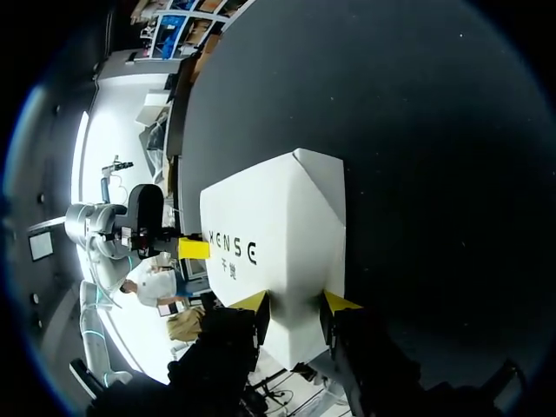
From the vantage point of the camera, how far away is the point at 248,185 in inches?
4.92

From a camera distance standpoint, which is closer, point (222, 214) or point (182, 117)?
point (222, 214)

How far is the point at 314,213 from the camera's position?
0.334 ft

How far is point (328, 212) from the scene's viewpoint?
10.6 cm

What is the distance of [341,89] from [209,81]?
45.8 centimetres

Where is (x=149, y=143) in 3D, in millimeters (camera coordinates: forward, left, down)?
(2014, 2194, -1214)

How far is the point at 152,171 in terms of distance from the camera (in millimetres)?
2248

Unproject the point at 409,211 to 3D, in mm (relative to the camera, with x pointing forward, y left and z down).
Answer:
(84, -64, -6)

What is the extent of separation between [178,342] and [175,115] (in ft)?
11.219

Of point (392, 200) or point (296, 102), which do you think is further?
point (296, 102)

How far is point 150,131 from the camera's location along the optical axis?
2043 millimetres

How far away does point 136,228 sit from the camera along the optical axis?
0.189 meters

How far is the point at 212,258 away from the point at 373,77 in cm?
24.3

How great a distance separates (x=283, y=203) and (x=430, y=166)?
8.3 centimetres

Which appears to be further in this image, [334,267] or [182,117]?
[182,117]

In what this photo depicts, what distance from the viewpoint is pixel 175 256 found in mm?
194

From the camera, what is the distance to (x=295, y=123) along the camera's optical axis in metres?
0.141

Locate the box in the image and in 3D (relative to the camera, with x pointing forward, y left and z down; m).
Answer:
[278,226], at (0.100, 0.007, 0.002)
